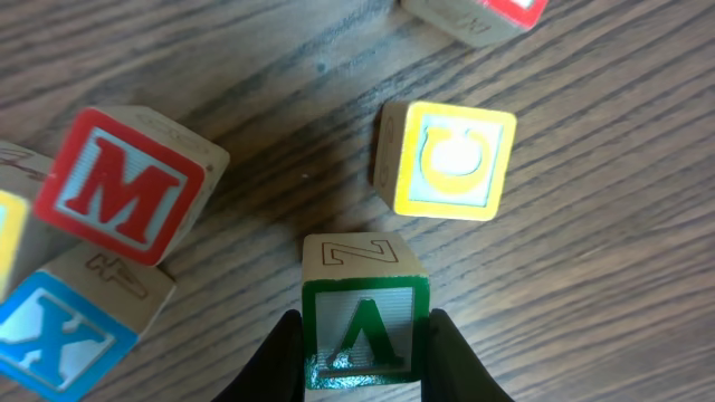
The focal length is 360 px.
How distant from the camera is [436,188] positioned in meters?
0.096

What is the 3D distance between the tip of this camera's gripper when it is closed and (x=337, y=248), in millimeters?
22

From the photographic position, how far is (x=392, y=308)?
0.083 m

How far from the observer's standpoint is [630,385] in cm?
16.5

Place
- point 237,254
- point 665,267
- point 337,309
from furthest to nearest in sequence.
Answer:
point 665,267 → point 237,254 → point 337,309

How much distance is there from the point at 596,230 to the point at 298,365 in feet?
0.408

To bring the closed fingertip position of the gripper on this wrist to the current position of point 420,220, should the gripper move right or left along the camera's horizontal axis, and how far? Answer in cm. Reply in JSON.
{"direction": "right", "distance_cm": 2.3}

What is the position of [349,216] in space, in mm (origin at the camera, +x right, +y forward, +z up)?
(-3, 126, -5)

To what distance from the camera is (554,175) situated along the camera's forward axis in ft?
0.435

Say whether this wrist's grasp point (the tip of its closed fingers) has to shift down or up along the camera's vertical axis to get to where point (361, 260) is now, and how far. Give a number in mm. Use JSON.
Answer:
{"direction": "up", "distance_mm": 19}

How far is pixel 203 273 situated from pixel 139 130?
2.25 inches

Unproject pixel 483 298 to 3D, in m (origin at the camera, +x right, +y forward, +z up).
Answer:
(0.049, 0.142, -0.038)

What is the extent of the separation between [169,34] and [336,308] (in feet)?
0.301

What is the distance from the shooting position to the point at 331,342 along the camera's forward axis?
3.29 inches

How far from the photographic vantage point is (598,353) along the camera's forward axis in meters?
0.157

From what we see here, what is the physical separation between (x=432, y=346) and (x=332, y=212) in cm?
6.1

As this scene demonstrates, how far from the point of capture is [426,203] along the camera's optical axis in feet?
0.317

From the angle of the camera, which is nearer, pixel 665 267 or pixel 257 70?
pixel 257 70

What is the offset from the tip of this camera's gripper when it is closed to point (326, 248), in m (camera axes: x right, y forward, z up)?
(-0.008, 0.005, 0.021)

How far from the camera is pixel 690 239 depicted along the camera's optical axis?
0.149m

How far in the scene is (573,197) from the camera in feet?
0.446

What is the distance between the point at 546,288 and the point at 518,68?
3.38 inches

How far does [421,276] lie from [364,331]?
0.060 feet

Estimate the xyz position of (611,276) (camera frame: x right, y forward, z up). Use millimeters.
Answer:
(104, 148, -31)

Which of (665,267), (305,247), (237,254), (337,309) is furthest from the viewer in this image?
(665,267)

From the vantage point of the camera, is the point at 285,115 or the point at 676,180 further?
the point at 676,180

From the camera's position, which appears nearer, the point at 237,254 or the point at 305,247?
the point at 305,247
